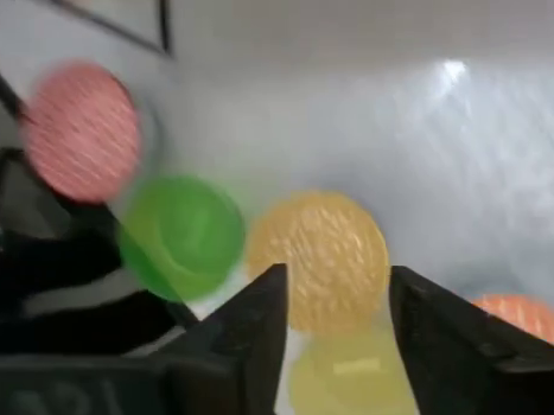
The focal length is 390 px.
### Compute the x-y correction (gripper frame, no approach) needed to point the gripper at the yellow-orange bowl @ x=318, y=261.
Right 2 millimeters, down 90 millimeters

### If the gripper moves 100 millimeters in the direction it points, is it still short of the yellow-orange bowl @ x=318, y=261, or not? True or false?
True

